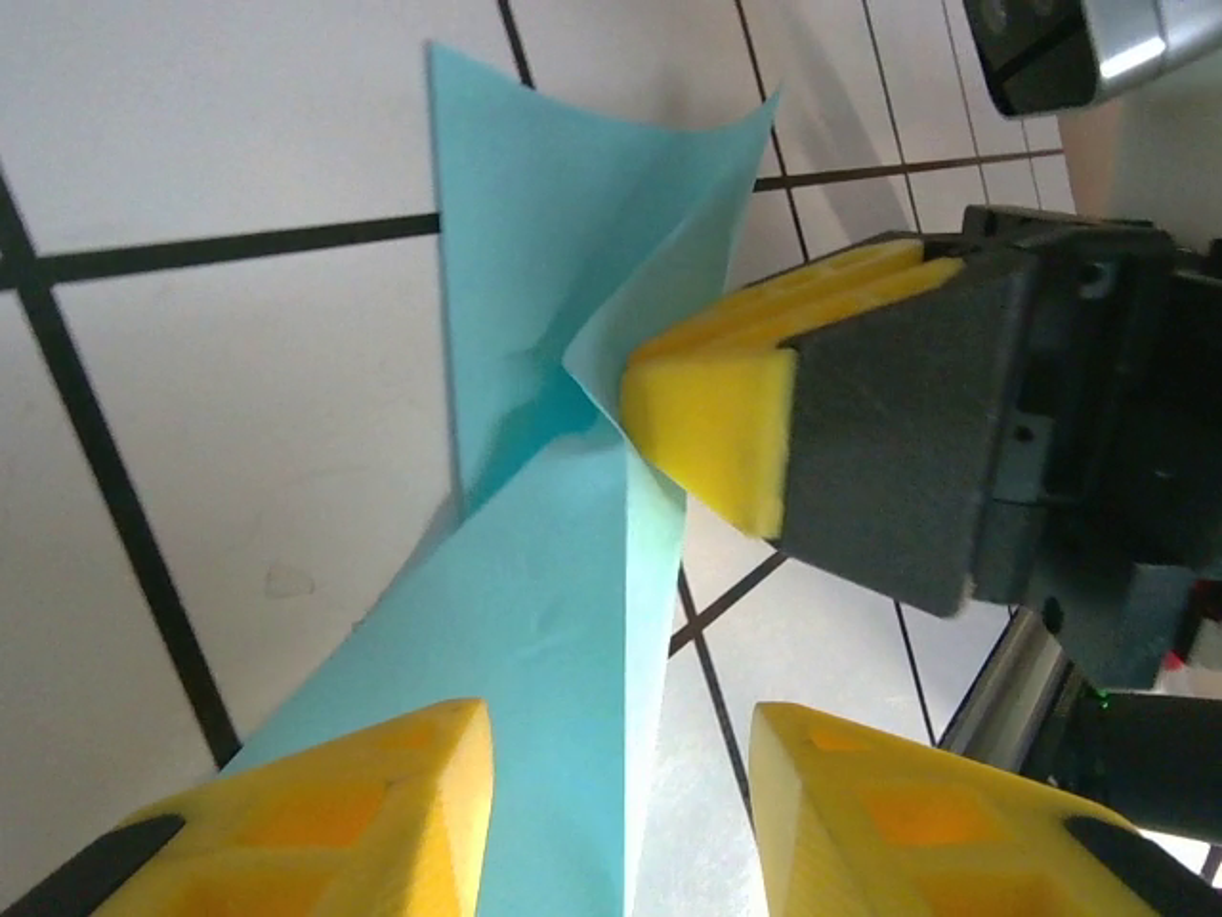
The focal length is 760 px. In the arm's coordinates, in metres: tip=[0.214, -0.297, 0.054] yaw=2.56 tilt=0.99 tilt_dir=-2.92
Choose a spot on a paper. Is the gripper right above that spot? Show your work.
Paper: at (592, 228)
Going straight down, the gripper lands at: (414, 703)
Error right in the picture ≈ 0.039 m
Error up in the picture ≈ 0.100 m
Picture right, in the arm's axes = (cos(yaw), sin(yaw)) = (cos(2.56), sin(2.56)) = (-0.836, 0.549)
Picture up, in the arm's axes = (-sin(yaw), cos(yaw)) = (-0.549, -0.836)
Move = error right × picture right + error up × picture up = 0.039 × (-0.836, 0.549) + 0.100 × (-0.549, -0.836) = (-0.088, -0.062) m
Goal = tip + move = (0.214, -0.297) + (-0.088, -0.062) = (0.126, -0.359) m
Distance to move = √((-0.088)² + (-0.062)²) = 0.108 m
Lined up (within 0.02 m)? 0.108 ≥ 0.02, so no
